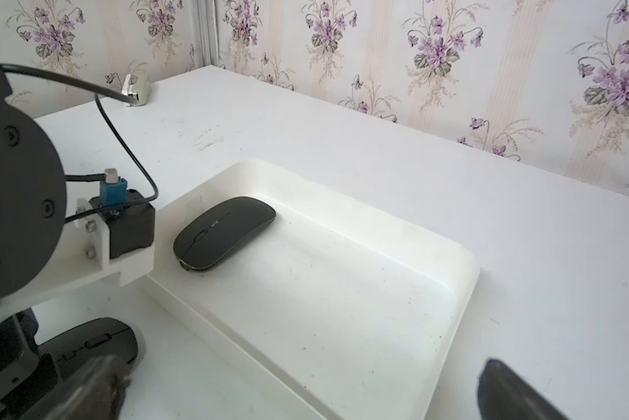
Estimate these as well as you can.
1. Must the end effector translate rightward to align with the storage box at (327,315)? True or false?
true
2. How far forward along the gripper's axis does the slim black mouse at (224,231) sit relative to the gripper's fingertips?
237 mm
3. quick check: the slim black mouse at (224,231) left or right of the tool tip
left
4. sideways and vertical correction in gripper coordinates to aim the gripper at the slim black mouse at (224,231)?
63 mm to the left, 128 mm down
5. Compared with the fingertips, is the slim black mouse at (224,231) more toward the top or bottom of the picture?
top
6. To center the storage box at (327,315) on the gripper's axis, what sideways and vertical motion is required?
33 mm to the right, 154 mm down
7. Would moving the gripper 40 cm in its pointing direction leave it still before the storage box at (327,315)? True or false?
false
